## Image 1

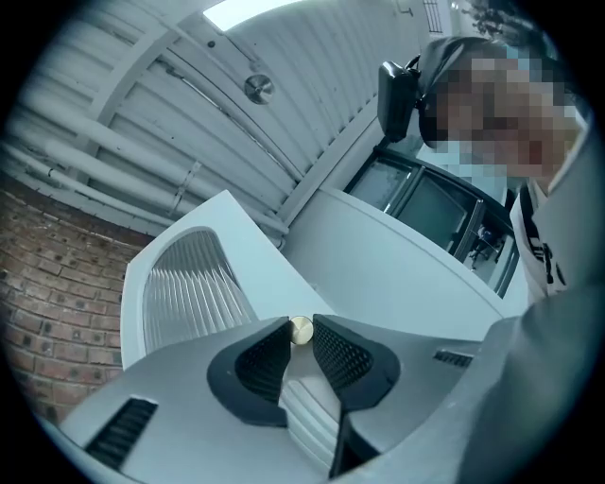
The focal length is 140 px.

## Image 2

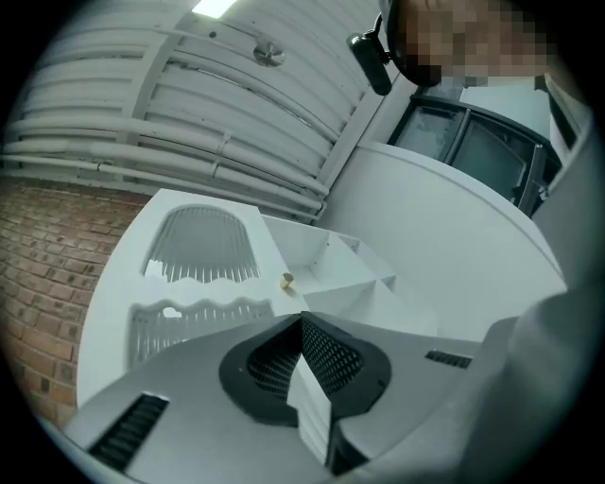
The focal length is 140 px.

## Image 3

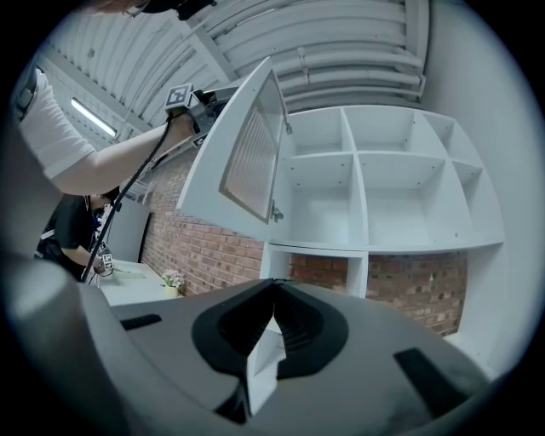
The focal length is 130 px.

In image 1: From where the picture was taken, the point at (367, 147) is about 5 feet away.
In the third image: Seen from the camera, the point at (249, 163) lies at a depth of 1 foot.
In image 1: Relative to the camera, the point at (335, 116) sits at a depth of 4 feet.
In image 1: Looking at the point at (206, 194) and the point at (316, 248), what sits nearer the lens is the point at (206, 194).
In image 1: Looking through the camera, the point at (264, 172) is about 4 feet away.
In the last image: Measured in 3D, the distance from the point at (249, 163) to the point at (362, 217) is 1 foot.
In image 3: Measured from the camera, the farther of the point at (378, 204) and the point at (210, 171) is the point at (378, 204).
